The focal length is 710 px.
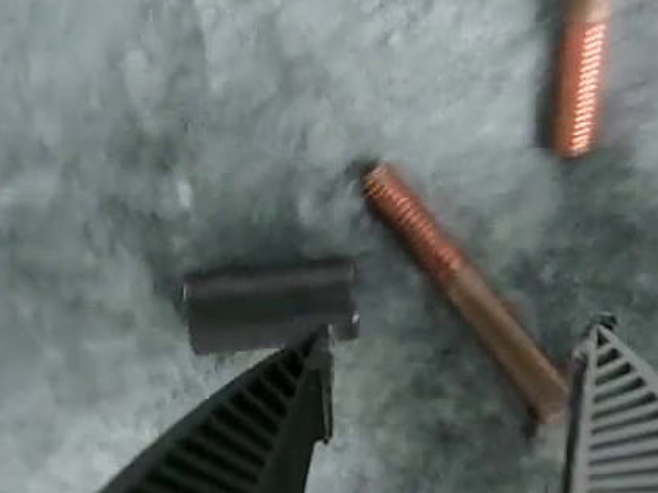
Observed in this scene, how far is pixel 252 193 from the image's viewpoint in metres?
0.154

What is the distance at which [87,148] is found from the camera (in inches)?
6.02

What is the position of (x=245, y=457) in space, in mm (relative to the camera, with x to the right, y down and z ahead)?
(-12, 30, 102)

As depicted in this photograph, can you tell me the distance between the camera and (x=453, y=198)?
0.504 feet

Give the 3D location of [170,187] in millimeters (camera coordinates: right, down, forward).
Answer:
(-34, -13, 153)

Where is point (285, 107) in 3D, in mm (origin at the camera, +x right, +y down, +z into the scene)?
(-9, -30, 152)

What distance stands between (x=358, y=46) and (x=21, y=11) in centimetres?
7.1

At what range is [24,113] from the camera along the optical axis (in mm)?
152

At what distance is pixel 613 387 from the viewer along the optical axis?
0.322ft

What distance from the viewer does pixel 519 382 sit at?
5.95 inches

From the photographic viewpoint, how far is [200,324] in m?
0.144

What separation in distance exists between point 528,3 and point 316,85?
1.93 inches

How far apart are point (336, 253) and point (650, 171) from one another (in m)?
0.071

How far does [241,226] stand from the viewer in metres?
0.154

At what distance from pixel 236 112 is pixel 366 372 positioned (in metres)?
0.064

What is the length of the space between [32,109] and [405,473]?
11.3 centimetres

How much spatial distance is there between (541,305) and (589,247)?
0.055 feet

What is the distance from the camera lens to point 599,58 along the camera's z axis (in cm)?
14.7
